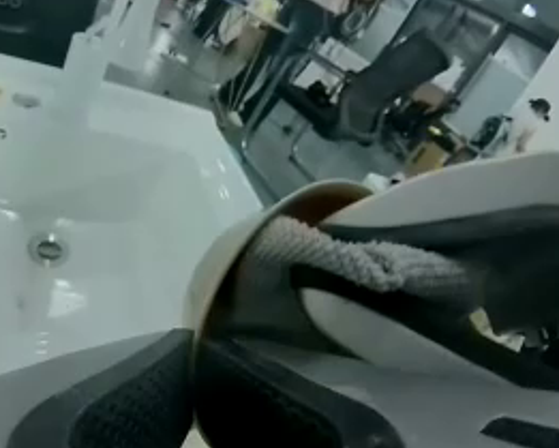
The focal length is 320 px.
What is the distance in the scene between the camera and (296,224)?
0.374 ft

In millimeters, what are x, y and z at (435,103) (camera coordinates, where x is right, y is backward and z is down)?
(2108, -4122, -1489)

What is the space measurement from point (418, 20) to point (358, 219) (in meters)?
5.889

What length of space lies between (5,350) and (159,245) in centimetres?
27.1

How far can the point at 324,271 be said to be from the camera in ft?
0.296

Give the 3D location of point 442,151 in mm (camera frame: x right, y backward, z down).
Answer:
(1927, -3769, -792)

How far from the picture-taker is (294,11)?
1.703 m

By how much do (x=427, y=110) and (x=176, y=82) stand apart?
3.325 metres

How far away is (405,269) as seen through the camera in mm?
79

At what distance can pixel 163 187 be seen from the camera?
50.0 cm

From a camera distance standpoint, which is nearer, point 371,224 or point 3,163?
point 371,224

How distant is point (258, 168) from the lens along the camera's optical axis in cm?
186.8

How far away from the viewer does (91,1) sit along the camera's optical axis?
0.483 m

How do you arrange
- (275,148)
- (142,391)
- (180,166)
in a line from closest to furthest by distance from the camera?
1. (142,391)
2. (180,166)
3. (275,148)

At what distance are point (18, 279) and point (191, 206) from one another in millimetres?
270

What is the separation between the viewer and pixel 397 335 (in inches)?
3.25

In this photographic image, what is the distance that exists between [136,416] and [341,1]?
7.312ft

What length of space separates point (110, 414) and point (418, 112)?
4.621 meters

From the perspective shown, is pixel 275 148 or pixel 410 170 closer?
pixel 275 148

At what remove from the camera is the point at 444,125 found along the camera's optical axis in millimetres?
4150

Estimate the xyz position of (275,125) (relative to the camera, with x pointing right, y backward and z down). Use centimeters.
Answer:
(-1.5, -249.3, -76.2)

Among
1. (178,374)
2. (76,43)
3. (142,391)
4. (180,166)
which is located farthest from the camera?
(180,166)

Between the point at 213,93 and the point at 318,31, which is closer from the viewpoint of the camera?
the point at 318,31
